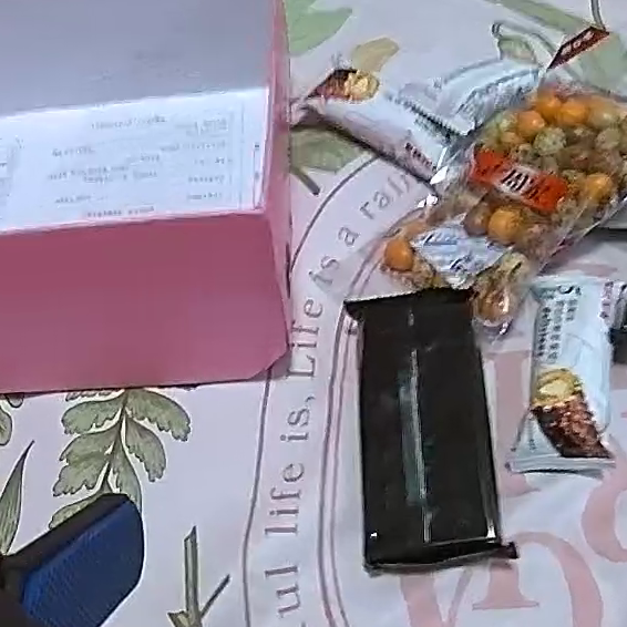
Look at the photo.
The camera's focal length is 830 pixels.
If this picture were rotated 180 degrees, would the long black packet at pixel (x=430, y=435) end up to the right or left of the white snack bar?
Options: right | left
right

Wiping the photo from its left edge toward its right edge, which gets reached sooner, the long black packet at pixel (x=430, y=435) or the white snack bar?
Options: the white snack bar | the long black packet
the long black packet

